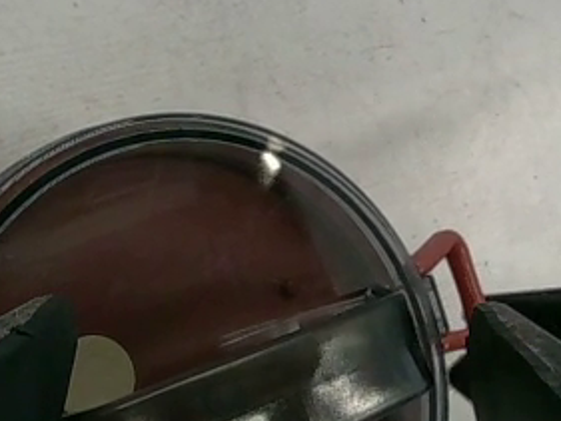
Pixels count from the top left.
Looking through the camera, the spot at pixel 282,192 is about 8.1 inches away.
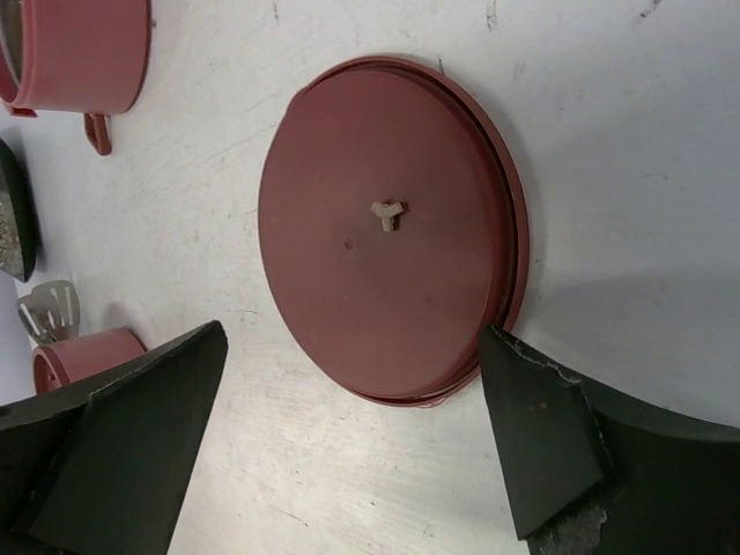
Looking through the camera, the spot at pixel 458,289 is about 6.1 inches away.
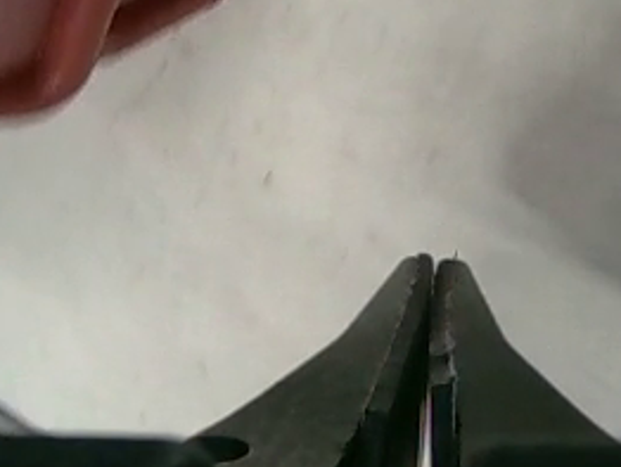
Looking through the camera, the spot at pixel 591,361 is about 6.8 inches away.
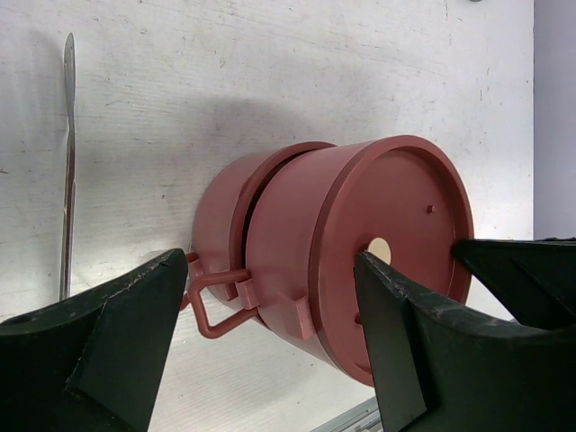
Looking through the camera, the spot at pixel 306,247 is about 6.5 inches away.
